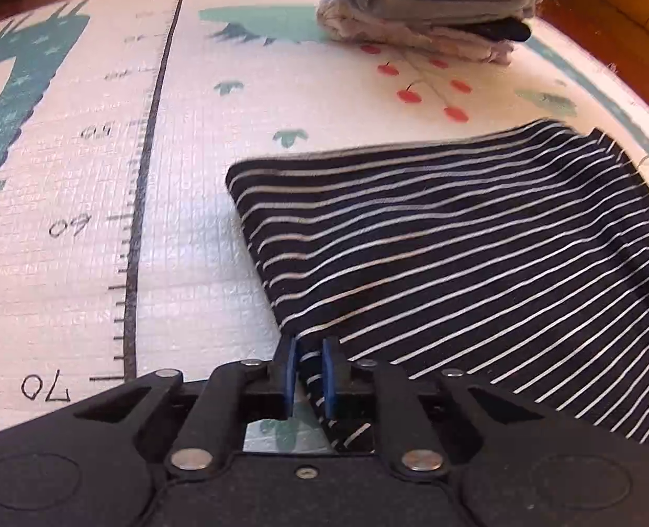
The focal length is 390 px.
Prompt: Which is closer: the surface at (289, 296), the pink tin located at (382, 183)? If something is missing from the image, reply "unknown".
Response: unknown

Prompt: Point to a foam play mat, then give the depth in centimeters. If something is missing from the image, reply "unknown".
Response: (44, 211), 20 cm

